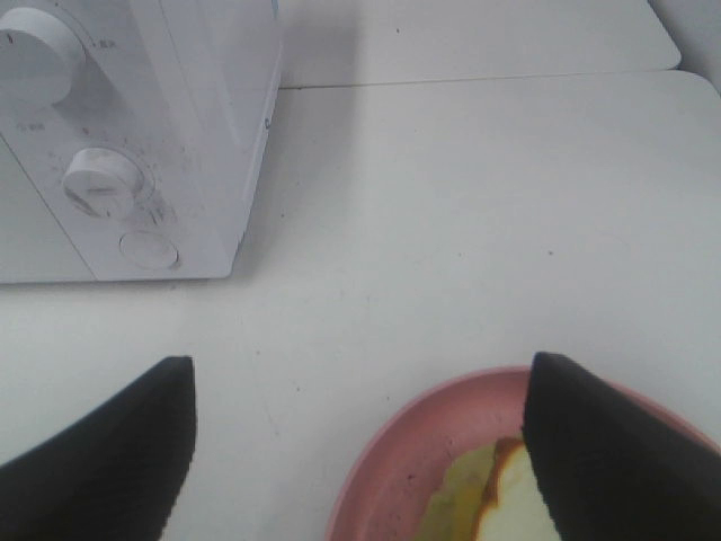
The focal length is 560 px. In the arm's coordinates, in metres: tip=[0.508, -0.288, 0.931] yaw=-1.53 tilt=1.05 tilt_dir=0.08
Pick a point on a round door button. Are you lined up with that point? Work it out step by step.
Round door button: at (104, 183)
Spot straight below the gripper: below the picture
Error right in the picture ≈ -0.135 m
Error up in the picture ≈ 0.161 m
Picture right, in the arm's axes = (cos(yaw), sin(yaw)) = (cos(-1.53), sin(-1.53)) = (0.041, -0.999)
Picture up, in the arm's axes = (-sin(yaw), cos(yaw)) = (0.999, 0.041)
Move = error right × picture right + error up × picture up = -0.135 × (0.041, -0.999) + 0.161 × (0.999, 0.041) = (0.155, 0.141) m
Goal = tip + move = (0.508, -0.288) + (0.155, 0.141) = (0.663, -0.147) m
Distance to move = √(0.155² + 0.141²) = 0.210 m
Lined up (within 0.02 m)? 0.210 ≥ 0.02, so no
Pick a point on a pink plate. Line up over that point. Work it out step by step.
Pink plate: at (462, 416)
Spot straight below the gripper: below the picture
Error right in the picture ≈ 0.048 m
Error up in the picture ≈ 0.070 m
Picture right, in the arm's axes = (cos(yaw), sin(yaw)) = (cos(-1.53), sin(-1.53)) = (0.041, -0.999)
Picture up, in the arm's axes = (-sin(yaw), cos(yaw)) = (0.999, 0.041)
Move = error right × picture right + error up × picture up = 0.048 × (0.041, -0.999) + 0.070 × (0.999, 0.041) = (0.072, -0.045) m
Goal = tip + move = (0.508, -0.288) + (0.072, -0.045) = (0.580, -0.333) m
Distance to move = √(0.072² + (-0.045)²) = 0.085 m
Lined up before the move (within 0.02 m)? 0.085 ≥ 0.02, so no
